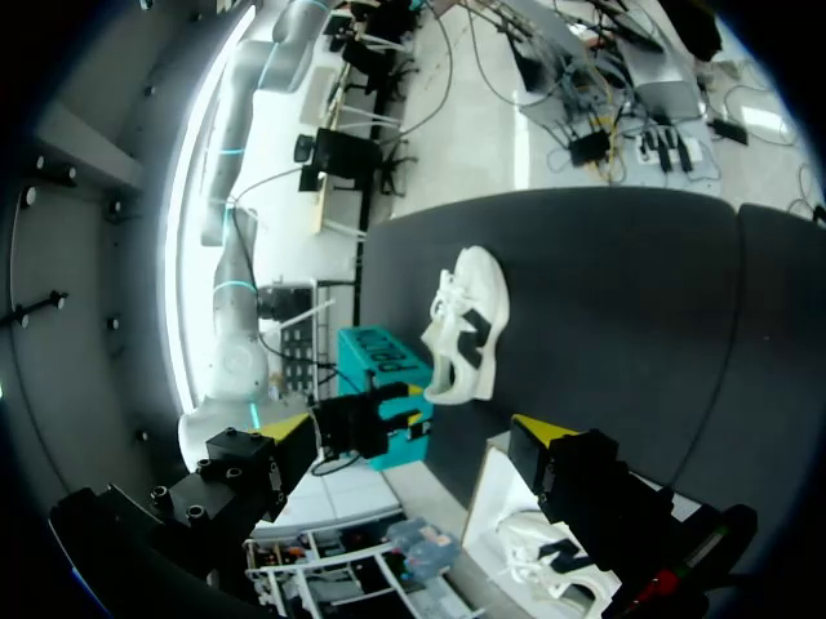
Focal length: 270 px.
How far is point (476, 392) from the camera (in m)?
0.480
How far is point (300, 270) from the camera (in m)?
3.029
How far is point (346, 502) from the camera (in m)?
2.611
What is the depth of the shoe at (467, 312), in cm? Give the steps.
Physical span ≈ 27.7 cm
Edge pixels: (448, 404), (482, 247)
Span in the image = √((482 − 448)² + (404 − 247)²) = 161 px
Depth = focal length × physical span ÷ span in the image = 270 × 27.7 ÷ 161 = 46.5 cm
